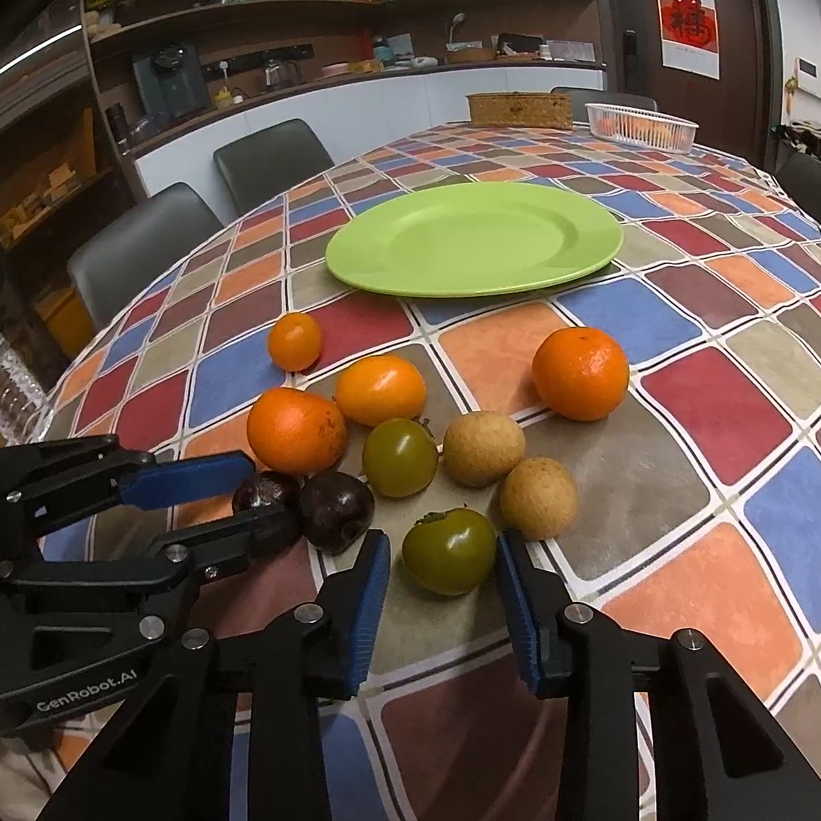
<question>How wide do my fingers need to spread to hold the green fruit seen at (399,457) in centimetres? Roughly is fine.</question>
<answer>3</answer>
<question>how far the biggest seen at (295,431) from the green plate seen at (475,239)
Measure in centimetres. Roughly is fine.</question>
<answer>21</answer>
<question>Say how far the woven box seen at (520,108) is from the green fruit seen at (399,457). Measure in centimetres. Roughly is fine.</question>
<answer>98</answer>
